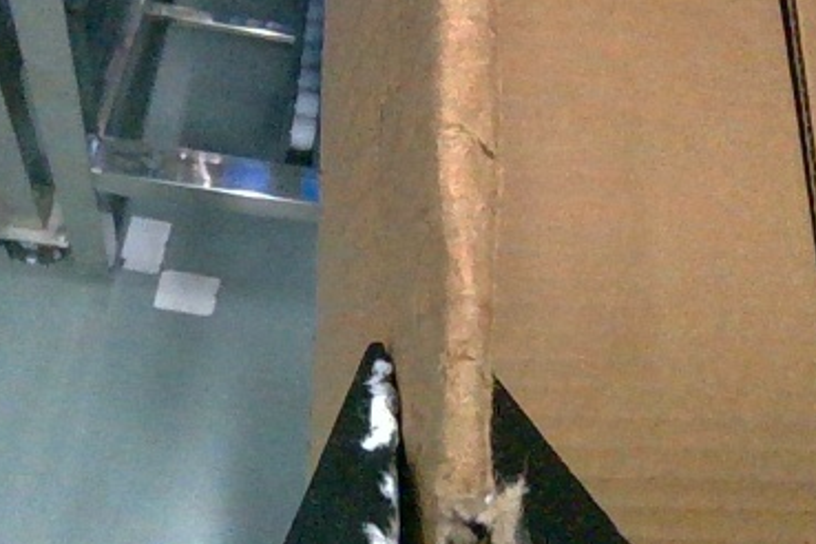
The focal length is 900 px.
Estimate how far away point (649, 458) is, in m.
0.244
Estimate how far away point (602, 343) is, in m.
0.253
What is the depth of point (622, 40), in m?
0.282
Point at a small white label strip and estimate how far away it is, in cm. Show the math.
Position in the image: (189, 295)
Opposite edges: (157, 288), (215, 298)
Apparent size = sqrt((215 - 157)**2 + (298 - 288)**2) = 59 px
Physical size ~ 6.7 cm
Distance = focal length * physical size / apparent size = 900 * 6.7 / 59 = 102.2 cm
